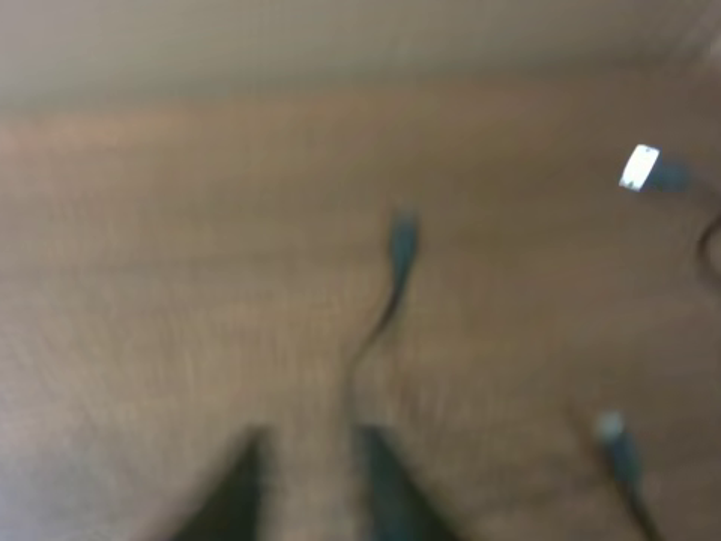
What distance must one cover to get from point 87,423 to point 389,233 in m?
0.155

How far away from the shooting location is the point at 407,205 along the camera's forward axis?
257mm

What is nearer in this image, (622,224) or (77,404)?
(77,404)

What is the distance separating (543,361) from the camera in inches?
8.78

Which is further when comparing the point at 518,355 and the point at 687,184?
the point at 687,184

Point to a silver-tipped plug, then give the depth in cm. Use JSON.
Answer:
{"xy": [640, 170], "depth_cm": 30.5}

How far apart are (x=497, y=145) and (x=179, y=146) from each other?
18.3 cm

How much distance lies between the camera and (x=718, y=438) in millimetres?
220

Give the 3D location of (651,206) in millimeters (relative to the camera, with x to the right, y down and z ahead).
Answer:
(166, -37, 292)

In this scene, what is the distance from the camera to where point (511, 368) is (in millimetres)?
218

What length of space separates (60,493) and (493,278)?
20.0 centimetres

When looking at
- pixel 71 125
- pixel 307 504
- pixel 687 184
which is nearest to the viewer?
pixel 307 504

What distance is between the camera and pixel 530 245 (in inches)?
10.18

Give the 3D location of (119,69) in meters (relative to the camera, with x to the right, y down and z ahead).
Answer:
(-0.136, -0.113, 0.262)

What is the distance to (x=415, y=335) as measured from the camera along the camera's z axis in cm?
21.7

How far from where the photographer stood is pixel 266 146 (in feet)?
0.856

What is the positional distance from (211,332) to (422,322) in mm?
93

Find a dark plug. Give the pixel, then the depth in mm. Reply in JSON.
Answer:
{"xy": [404, 238], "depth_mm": 245}

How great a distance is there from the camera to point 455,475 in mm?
188
